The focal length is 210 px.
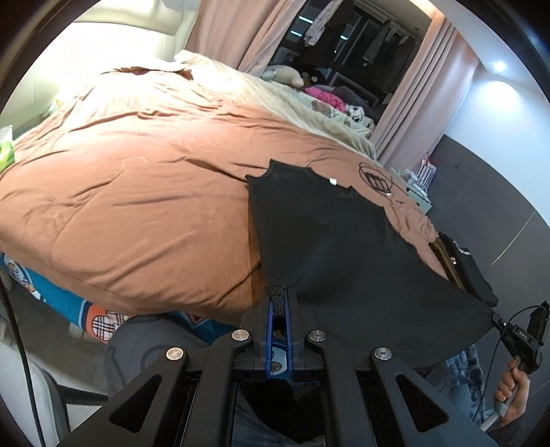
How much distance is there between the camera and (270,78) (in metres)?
1.322

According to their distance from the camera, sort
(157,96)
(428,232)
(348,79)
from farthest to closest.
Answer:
(348,79)
(428,232)
(157,96)

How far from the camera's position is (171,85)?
63.2 centimetres

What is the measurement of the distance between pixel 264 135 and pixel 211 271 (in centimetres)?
64.4

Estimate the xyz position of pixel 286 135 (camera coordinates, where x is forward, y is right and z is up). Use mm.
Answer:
(798, 43, 418)

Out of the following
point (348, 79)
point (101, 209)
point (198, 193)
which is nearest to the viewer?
point (101, 209)

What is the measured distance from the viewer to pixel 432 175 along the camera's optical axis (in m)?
1.563

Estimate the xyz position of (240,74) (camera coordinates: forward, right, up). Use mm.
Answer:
(978, -213, 978)

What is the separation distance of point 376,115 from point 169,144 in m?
2.009

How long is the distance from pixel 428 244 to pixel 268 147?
69.7cm

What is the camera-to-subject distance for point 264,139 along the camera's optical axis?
70.9 centimetres

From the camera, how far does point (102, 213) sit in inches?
8.66

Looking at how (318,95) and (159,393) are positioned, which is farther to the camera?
(318,95)

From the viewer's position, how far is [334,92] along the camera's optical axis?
5.149ft

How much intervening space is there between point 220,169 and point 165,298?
0.994 ft

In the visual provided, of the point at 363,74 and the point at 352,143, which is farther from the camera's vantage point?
the point at 363,74

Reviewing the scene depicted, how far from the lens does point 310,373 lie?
63 mm

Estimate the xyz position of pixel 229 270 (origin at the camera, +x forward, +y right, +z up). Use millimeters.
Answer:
(248, -56, -40)

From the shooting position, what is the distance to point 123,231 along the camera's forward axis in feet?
0.721

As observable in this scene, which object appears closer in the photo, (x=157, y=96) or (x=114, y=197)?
(x=114, y=197)

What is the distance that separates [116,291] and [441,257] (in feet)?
2.885

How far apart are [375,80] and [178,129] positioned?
2224mm

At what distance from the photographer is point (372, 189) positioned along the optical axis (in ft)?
2.686
